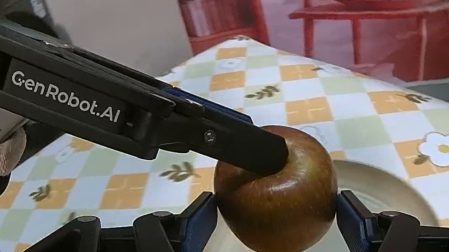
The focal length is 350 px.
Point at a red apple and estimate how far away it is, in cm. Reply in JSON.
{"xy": [281, 213], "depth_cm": 13.0}
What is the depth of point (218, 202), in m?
0.141
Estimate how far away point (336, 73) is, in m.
0.503
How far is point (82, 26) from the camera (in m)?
1.158
